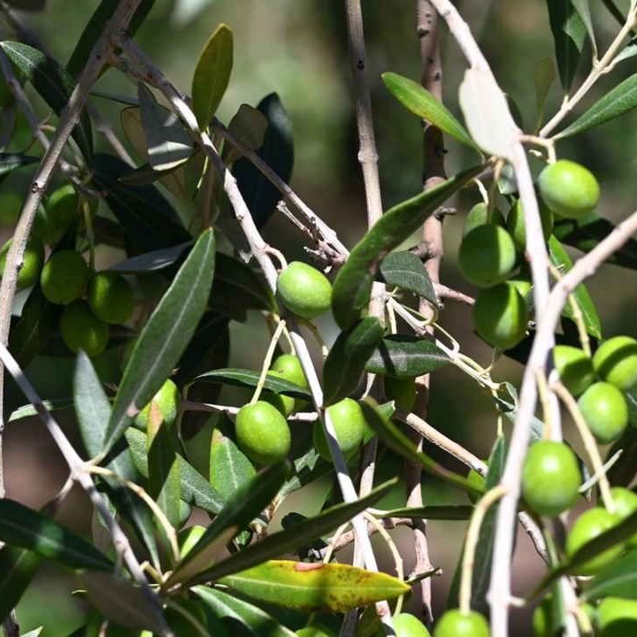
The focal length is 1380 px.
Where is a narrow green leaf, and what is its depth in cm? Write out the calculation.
Location: (165, 337)
Opposite edges: (106, 448), (212, 230)
Size in the image = √((212 − 106)² + (448 − 230)²) = 242 px
Physical size ≈ 6.7 cm
Depth = focal length × physical size ÷ size in the image = 1380 × 6.7 ÷ 242 = 38.2 cm
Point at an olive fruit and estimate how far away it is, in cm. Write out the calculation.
Location: (549, 478)
Opposite edges: (548, 440), (549, 515)
Size in the image = √((549 − 548)² + (515 − 440)²) = 75 px
Physical size ≈ 1.7 cm
Depth = focal length × physical size ÷ size in the image = 1380 × 1.7 ÷ 75 = 31.3 cm
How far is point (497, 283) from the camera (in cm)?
37.6
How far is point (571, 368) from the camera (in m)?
0.357
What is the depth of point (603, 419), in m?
0.343
